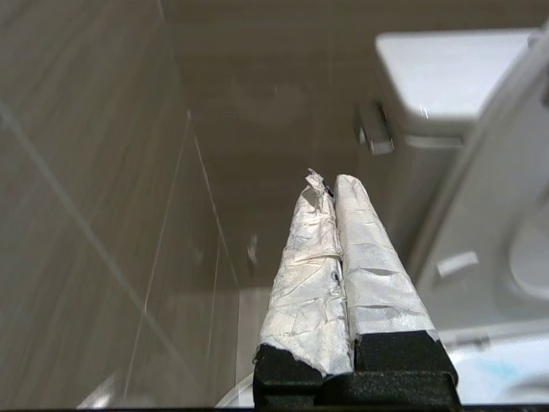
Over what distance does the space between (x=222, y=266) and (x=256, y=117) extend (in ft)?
1.268

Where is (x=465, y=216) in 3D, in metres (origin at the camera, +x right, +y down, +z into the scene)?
(0.181, 0.009, 0.343)

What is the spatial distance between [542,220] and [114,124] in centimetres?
44.5

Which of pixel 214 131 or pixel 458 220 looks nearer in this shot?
pixel 458 220

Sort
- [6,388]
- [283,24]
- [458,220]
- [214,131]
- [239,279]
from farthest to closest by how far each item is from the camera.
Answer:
[239,279], [214,131], [283,24], [458,220], [6,388]

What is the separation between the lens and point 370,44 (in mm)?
537

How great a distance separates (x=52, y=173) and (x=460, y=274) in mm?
395

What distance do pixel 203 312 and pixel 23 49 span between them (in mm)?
516

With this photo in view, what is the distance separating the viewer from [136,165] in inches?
15.75

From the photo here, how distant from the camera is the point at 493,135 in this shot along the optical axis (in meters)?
0.288

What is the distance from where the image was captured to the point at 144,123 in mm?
427

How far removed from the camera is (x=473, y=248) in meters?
0.376

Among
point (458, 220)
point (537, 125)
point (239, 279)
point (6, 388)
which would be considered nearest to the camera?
point (6, 388)

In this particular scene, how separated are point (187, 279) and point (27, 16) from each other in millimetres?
403

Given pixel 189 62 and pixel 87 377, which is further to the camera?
pixel 189 62

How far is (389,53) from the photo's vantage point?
0.397 meters

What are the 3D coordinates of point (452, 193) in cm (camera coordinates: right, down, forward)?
(16.2, -1.1, 33.0)

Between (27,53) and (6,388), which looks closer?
(6,388)

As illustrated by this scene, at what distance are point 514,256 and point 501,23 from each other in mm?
360

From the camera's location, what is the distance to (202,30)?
0.518 meters

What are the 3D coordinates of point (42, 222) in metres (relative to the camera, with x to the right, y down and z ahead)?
(-0.147, 0.011, 0.245)

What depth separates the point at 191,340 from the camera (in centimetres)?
58.4

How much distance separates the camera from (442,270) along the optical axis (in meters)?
0.389
